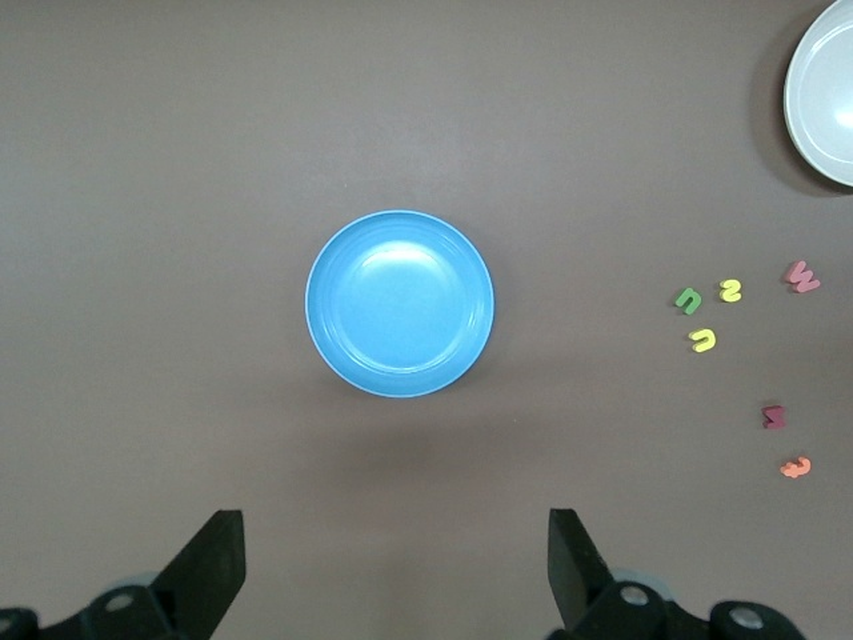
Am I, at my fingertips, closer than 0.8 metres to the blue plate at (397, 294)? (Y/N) Y
